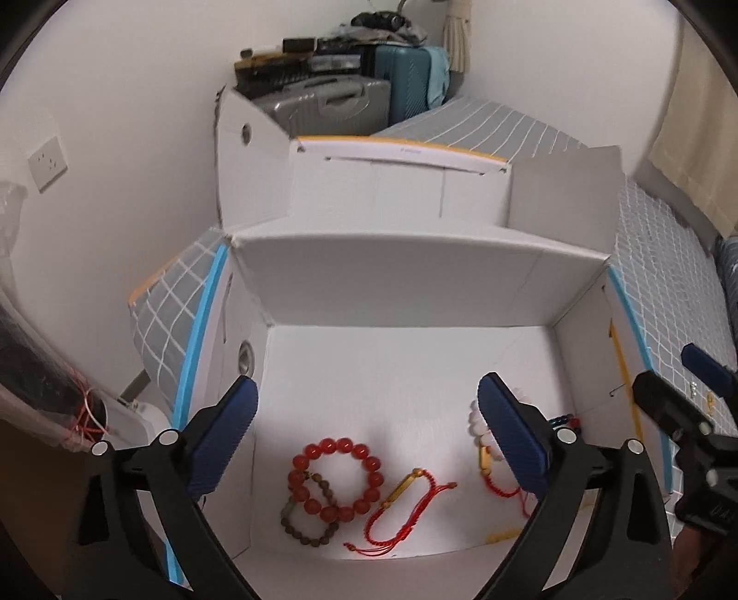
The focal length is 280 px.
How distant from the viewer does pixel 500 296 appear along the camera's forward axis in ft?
0.80

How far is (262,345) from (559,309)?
314 millimetres

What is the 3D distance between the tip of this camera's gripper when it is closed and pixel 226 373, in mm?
109

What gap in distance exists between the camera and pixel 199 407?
0.13m

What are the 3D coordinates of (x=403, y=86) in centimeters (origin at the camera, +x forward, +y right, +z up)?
(68.5, 11.1, 66.9)

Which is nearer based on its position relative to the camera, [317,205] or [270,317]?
[270,317]

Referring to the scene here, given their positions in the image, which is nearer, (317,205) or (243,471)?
(243,471)

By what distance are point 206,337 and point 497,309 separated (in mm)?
251

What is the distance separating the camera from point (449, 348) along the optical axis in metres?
0.27

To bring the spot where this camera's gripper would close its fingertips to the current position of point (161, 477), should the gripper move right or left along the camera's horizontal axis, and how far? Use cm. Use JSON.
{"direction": "left", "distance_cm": 5.2}

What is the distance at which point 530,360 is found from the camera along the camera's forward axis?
269 millimetres

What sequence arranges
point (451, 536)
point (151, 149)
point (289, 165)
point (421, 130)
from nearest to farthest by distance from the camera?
point (451, 536) < point (289, 165) < point (151, 149) < point (421, 130)

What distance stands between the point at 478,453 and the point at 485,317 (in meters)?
0.14

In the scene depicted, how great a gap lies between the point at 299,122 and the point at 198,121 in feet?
0.99

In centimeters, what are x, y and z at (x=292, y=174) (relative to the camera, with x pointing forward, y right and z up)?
(36.9, -10.8, 18.5)

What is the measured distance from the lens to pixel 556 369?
26.2cm

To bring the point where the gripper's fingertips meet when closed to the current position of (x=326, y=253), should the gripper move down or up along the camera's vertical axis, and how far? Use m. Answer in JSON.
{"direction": "up", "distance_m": 0.070}

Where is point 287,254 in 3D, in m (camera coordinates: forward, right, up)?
(0.196, -0.057, 0.035)

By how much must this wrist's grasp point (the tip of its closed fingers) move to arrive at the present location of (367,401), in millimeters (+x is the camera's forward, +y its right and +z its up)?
(111, 0, -52)

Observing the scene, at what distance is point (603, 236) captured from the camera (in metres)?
0.21

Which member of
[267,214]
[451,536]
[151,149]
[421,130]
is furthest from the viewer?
[421,130]

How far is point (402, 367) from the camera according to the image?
0.26 metres

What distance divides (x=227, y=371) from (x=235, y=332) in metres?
0.03

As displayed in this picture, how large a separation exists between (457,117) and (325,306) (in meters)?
0.87

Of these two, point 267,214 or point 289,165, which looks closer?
point 267,214

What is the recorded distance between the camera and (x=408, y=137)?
638mm

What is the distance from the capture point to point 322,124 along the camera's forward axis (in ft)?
1.80
